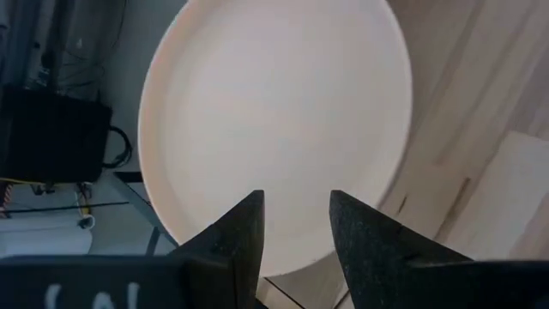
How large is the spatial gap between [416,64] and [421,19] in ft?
0.15

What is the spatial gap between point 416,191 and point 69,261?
0.942 feet

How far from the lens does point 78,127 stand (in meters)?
1.64

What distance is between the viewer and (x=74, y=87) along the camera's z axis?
1.78 metres

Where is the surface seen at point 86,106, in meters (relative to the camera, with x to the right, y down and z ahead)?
(-1.152, -0.306, 1.664)

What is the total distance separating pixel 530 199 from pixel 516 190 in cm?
1.1

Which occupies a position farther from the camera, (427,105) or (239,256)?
(427,105)

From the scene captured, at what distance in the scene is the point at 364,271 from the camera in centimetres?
7.6

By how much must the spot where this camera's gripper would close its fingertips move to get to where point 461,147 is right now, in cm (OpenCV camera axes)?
(15.9, -2.8, 14.3)

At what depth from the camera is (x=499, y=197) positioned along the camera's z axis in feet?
0.78

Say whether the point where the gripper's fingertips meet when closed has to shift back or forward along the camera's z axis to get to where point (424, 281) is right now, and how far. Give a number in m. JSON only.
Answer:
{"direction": "back", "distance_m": 0.059}

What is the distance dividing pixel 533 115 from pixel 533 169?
0.04 meters

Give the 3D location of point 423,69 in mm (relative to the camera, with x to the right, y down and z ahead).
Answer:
(145, -86, 271)

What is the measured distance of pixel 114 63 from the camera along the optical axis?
1886 millimetres

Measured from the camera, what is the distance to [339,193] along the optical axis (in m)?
0.10

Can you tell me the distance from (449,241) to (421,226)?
26 mm

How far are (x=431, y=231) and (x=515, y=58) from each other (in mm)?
167

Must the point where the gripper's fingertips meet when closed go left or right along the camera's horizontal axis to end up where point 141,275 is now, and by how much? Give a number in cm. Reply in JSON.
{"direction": "left", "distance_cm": 2.7}

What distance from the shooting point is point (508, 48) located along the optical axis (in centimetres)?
23.8

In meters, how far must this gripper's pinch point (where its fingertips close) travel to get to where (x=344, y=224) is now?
0.02

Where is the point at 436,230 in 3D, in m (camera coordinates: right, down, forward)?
(0.151, 0.069, 0.261)

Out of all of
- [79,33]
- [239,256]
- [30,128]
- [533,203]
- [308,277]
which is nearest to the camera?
[239,256]

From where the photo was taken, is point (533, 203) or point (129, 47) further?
point (129, 47)

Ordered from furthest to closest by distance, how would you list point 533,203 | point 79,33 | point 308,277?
point 79,33
point 308,277
point 533,203

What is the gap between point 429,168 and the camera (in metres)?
0.27

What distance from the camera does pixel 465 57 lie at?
0.25 meters

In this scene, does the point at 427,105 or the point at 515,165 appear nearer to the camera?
the point at 515,165
